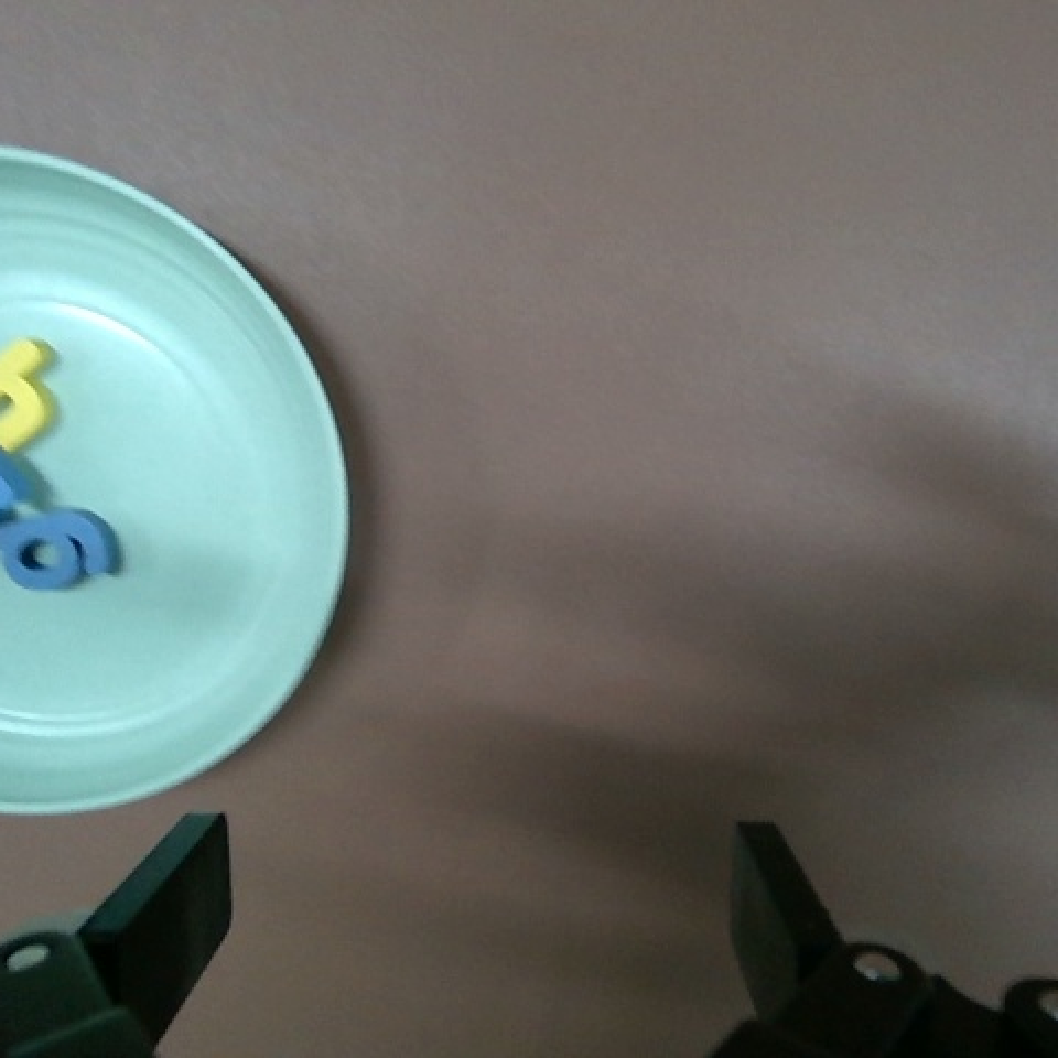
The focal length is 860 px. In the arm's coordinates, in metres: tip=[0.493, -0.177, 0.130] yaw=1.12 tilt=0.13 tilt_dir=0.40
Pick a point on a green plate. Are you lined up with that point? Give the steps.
Green plate: at (199, 441)
Where the gripper would land: (468, 648)
Error right in the picture ≈ -0.084 m
Error up in the picture ≈ 0.075 m
Picture right, in the arm's axes = (cos(yaw), sin(yaw)) = (cos(1.12), sin(1.12)) = (0.436, 0.900)
Picture up, in the arm's axes = (-sin(yaw), cos(yaw)) = (-0.900, 0.436)
Move = error right × picture right + error up × picture up = -0.084 × (0.436, 0.900) + 0.075 × (-0.900, 0.436) = (-0.104, -0.043) m
Goal = tip + move = (0.493, -0.177) + (-0.104, -0.043) = (0.389, -0.220) m
Length of the move = √((-0.104)² + (-0.043)²) = 0.113 m
Lined up (within 0.02 m)? 0.113 ≥ 0.02, so no
